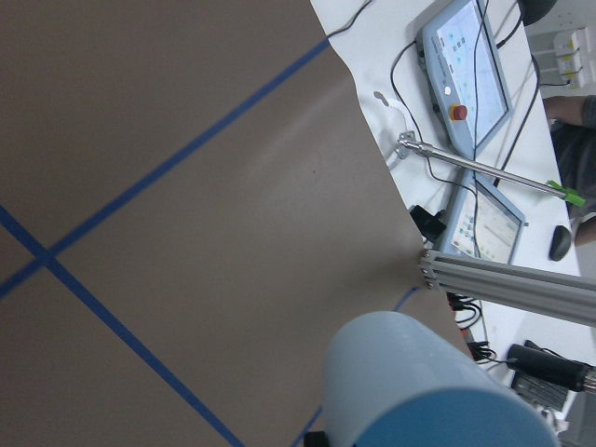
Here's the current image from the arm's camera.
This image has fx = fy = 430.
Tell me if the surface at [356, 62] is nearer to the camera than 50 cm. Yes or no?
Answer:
no
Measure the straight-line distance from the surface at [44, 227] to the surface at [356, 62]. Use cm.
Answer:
roughly 53.9 cm
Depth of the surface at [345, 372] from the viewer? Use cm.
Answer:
roughly 16.6 cm
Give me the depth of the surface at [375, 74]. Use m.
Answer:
roughly 0.744 m
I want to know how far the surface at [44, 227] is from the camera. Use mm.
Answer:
roughly 366 mm
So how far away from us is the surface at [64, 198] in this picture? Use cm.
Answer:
roughly 37.4 cm
